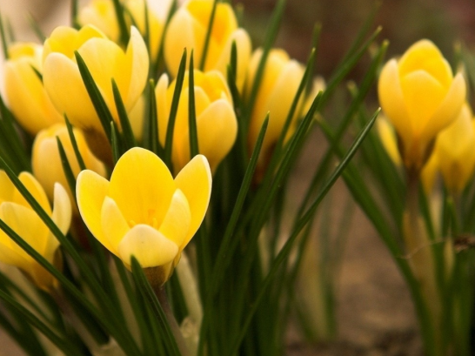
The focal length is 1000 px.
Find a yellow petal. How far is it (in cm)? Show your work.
Pixel: (196, 191)
Endpoints: (184, 245), (197, 155)
Span in the image = √((197 − 184)² + (245 − 155)²) = 91 px
Physical span ≈ 2.8 cm
Depth = focal length × physical span / span in the image = 1000 × 2.8 / 91 = 30.8 cm
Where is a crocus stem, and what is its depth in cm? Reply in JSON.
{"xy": [174, 326], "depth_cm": 33.6}
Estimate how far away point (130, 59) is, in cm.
33.0
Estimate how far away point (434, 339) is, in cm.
44.0
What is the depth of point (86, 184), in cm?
31.1
